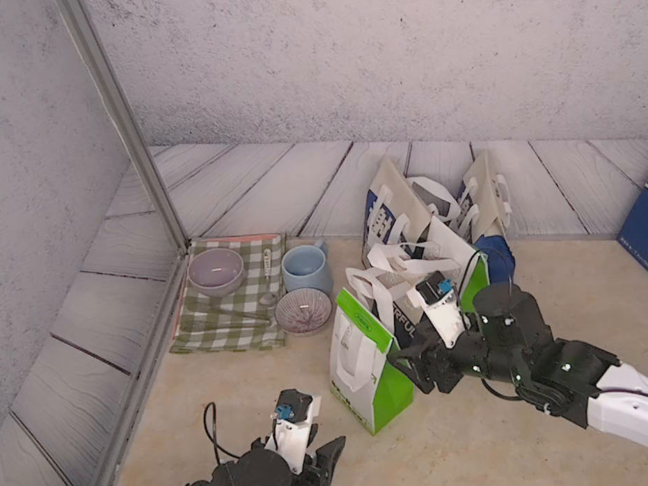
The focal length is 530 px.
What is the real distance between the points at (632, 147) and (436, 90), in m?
0.433
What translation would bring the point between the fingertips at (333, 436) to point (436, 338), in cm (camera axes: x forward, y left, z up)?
-4.8, -13.6, 13.8
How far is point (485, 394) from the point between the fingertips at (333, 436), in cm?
21.3
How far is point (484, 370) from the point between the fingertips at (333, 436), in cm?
23.0
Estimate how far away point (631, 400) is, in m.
0.515
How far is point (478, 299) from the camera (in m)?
0.601
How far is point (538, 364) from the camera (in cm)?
58.2
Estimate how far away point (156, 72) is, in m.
0.964
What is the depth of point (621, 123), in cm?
104.9
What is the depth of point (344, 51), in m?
0.940
